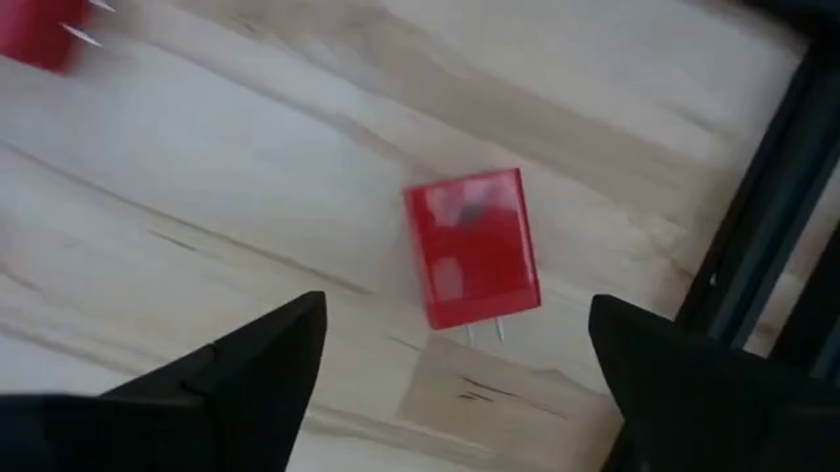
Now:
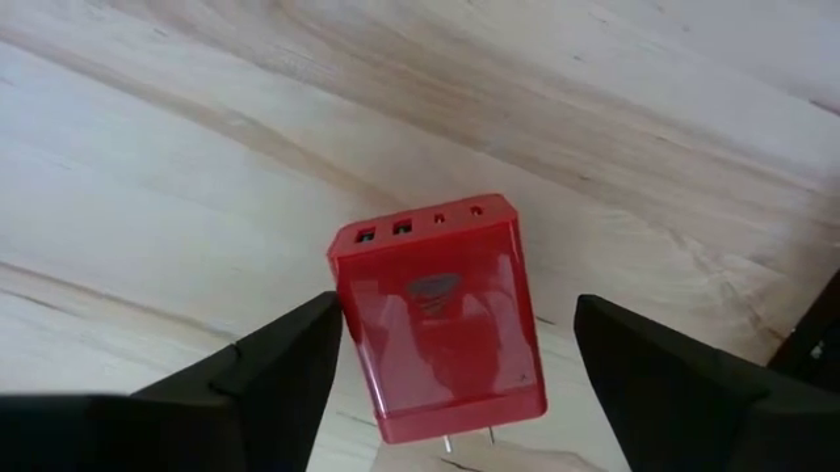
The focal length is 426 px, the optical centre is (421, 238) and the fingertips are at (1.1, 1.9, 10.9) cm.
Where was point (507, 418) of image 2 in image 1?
[514, 309]
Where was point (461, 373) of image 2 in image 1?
[487, 272]
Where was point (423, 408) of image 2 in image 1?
[458, 300]
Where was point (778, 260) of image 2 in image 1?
[681, 219]
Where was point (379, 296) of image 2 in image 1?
[433, 216]
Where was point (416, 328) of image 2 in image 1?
[460, 239]
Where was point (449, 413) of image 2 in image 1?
[476, 304]
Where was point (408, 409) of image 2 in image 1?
[448, 301]
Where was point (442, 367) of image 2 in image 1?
[475, 268]
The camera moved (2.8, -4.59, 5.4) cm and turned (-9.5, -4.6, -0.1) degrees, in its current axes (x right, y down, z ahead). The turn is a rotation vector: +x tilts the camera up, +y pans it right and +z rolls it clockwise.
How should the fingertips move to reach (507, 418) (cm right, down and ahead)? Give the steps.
Same point in image 1: (514, 309)
Lens distortion: small
With the camera's turn undone = (514, 309) rotated by (9.5, 4.6, 0.1) degrees = (549, 239)
Disparity in y = 239 - 418 = -179 px
Pixels from centre = 239 - 238 = 1 px
Depth = (focal length × move down - pixels from centre × move ahead) / disparity = (426 × (-4.59) - 1 × 5.4) / (-179) = (-1955.34 - 5.4) / (-179) = -1960.74 / (-179) = 11.0 cm
Right of the camera = (x - centre x) × depth / focal length = (507 - 421) × 11.0 / 426 = 2.2 cm
Down from the camera = (y - centre y) × depth / focal length = (418 - 238) × 11.0 / 426 = 4.6 cm
From the fingertips = (right, down, depth) - fingertips = (2.2, 4.6, 11.0) - (1.1, 1.9, 10.9) = (1.1, 2.7, 0.1) cm
If I closed now, would that point be between the fingertips? no
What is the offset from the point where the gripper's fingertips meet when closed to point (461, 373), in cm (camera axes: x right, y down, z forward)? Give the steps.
Same point in image 1: (487, 272)
Lens distortion: small
With the camera's turn undone = (487, 272) rotated by (9.5, 4.6, 0.1) degrees = (523, 201)
Disparity in y = 201 - 373 = -172 px
Pixels from centre = 201 - 238 = -37 px
Depth = (focal length × move down - pixels from centre × move ahead) / disparity = (426 × (-4.59) - (-37) × 5.4) / (-172) = (-1955.34 - (-199.8)) / (-172) = -1755.54 / (-172) = 10.2 cm
Right of the camera = (x - centre x) × depth / focal length = (461 - 421) × 10.2 / 426 = 1.0 cm
Down from the camera = (y - centre y) × depth / focal length = (373 - 238) × 10.2 / 426 = 3.2 cm
From the fingertips = (right, down, depth) - fingertips = (1.0, 3.2, 10.2) - (1.1, 1.9, 10.9) = (-0.1, 1.3, -0.7) cm
If I closed now, would that point be between the fingertips? maybe
